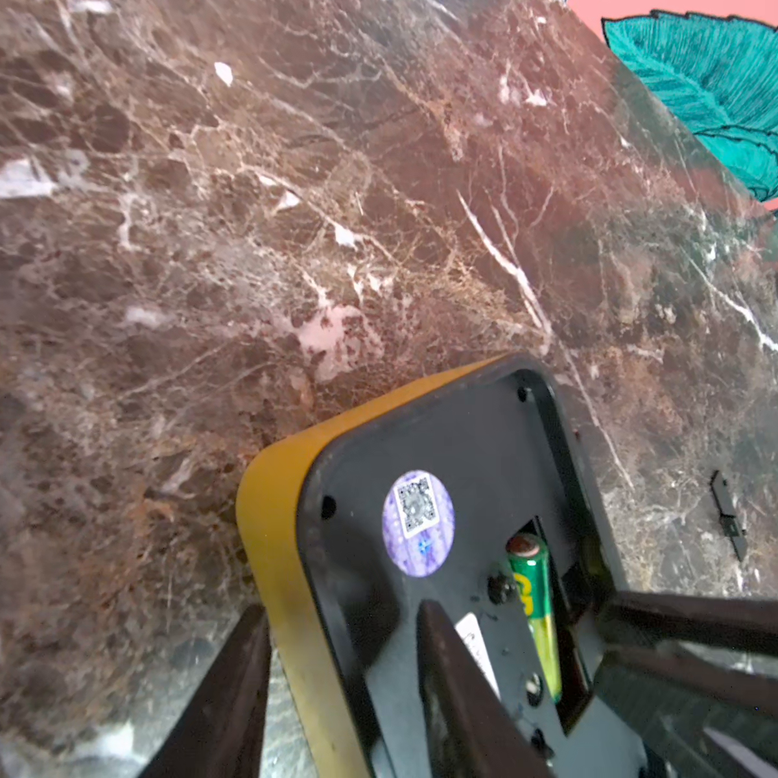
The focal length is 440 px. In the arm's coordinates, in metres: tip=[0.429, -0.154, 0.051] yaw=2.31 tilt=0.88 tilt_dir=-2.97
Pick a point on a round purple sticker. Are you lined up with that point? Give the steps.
Round purple sticker: at (417, 517)
Going straight down, the gripper lands at: (340, 624)
Gap right in the picture ~ 0.020 m
Gap up in the picture ~ 0.021 m
Picture right, in the arm's axes = (cos(yaw), sin(yaw)) = (cos(2.31), sin(2.31)) = (-0.674, 0.739)
Picture up, in the arm's axes = (-sin(yaw), cos(yaw)) = (-0.739, -0.674)
Move = gap right * picture right + gap up * picture up = 0.020 * (-0.674, 0.739) + 0.021 * (-0.739, -0.674) = (-0.029, 0.001) m
Target = tip + move = (0.429, -0.154) + (-0.029, 0.001) = (0.400, -0.153) m
Length of the move = sqrt((-0.029)**2 + 0.001**2) = 0.029 m
Lined up (within 0.02 m)? 0.029 >= 0.02, so no
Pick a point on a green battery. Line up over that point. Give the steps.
Green battery: at (526, 549)
Going straight down, the gripper lands at: (340, 624)
Gap right in the picture ~ 0.060 m
Gap up in the picture ~ 0.011 m
Picture right, in the arm's axes = (cos(yaw), sin(yaw)) = (cos(2.31), sin(2.31)) = (-0.674, 0.739)
Picture up, in the arm's axes = (-sin(yaw), cos(yaw)) = (-0.739, -0.674)
Move = gap right * picture right + gap up * picture up = 0.060 * (-0.674, 0.739) + 0.011 * (-0.739, -0.674) = (-0.049, 0.037) m
Target = tip + move = (0.429, -0.154) + (-0.049, 0.037) = (0.380, -0.117) m
Length of the move = sqrt((-0.049)**2 + 0.037**2) = 0.061 m
Lined up before moving (within 0.02 m)? 0.061 >= 0.02, so no
